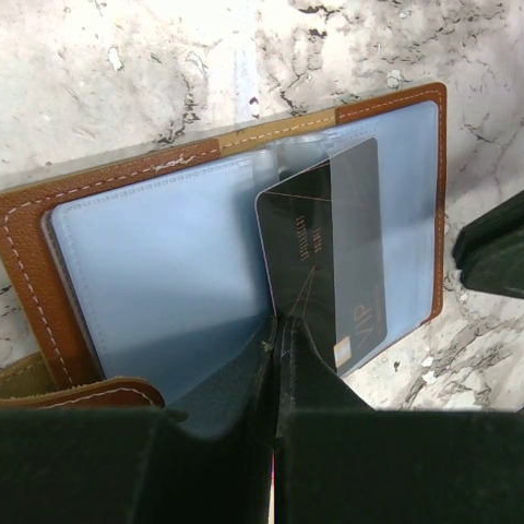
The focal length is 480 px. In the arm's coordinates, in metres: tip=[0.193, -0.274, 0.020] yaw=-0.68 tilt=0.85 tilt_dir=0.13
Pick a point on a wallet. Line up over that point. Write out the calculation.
Wallet: at (262, 223)
Where the gripper would land: (257, 314)
Gap right in the image ≈ -0.005 m
Gap up in the image ≈ 0.033 m
Image right, in the arm's axes = (cos(yaw), sin(yaw)) = (cos(-0.68), sin(-0.68)) = (0.778, -0.629)
Image up, in the arm's axes = (-sin(yaw), cos(yaw)) = (0.629, 0.778)
Move = gap right × image right + gap up × image up = -0.005 × (0.778, -0.629) + 0.033 × (0.629, 0.778) = (0.017, 0.029) m
Goal = tip + move = (0.193, -0.274) + (0.017, 0.029) = (0.210, -0.245) m
Distance to move = √(0.017² + 0.029²) = 0.034 m
Lined up before moving (within 0.02 m)? 0.034 ≥ 0.02, so no
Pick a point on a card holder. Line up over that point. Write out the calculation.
Card holder: at (56, 202)
Where the gripper would land: (257, 314)
Gap right in the image ≈ -0.057 m
Gap up in the image ≈ 0.044 m
Image right, in the arm's axes = (cos(yaw), sin(yaw)) = (cos(-0.68), sin(-0.68)) = (0.778, -0.629)
Image up, in the arm's axes = (-sin(yaw), cos(yaw)) = (0.629, 0.778)
Move = gap right × image right + gap up × image up = -0.057 × (0.778, -0.629) + 0.044 × (0.629, 0.778) = (-0.017, 0.070) m
Goal = tip + move = (0.193, -0.274) + (-0.017, 0.070) = (0.176, -0.204) m
Distance to move = √((-0.017)² + 0.070²) = 0.072 m
Lined up before moving (within 0.02 m)? 0.072 ≥ 0.02, so no
